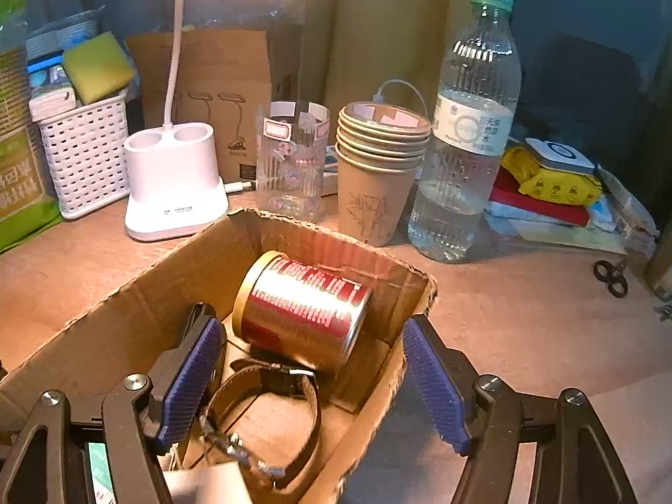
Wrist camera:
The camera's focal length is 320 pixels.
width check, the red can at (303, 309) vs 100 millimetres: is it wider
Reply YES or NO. NO
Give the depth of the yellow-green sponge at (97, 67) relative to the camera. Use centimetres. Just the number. 21.8
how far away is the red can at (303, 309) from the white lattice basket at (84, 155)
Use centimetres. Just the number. 26.6
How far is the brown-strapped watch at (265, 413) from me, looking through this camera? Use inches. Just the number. 6.1
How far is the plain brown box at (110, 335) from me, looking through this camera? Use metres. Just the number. 0.130
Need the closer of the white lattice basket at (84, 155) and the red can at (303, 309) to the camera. red can
